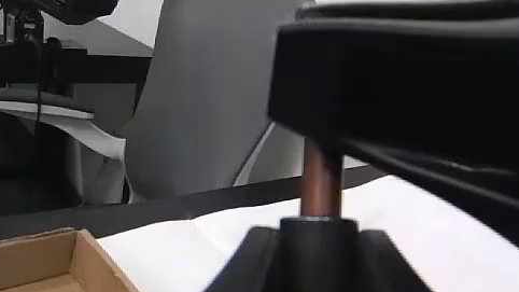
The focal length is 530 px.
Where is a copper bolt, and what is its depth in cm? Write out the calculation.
Pixel: (319, 178)
Edges: (320, 215), (323, 152)
Span in the image = √((323 − 320)² + (215 − 152)²) = 63 px
Actual span ≈ 1.4 cm
Distance from the camera = focal length × actual span ÷ span in the image = 530 × 1.4 ÷ 63 = 11.8 cm
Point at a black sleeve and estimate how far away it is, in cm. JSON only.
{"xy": [314, 280], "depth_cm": 10.6}
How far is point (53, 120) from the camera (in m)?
1.160
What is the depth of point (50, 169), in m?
2.095
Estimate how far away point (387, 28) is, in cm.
10.0
